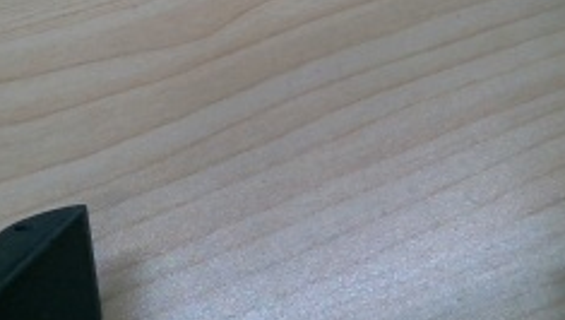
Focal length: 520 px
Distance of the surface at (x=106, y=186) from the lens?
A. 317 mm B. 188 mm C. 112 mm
C. 112 mm

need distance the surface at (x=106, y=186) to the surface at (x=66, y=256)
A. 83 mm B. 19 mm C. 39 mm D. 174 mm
C. 39 mm

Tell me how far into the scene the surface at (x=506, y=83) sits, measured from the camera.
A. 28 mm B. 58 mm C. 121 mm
C. 121 mm

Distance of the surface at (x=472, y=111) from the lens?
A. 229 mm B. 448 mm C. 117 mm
C. 117 mm

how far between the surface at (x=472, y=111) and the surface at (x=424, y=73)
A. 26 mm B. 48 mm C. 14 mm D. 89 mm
C. 14 mm

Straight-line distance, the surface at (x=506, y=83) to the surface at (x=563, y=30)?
23 mm

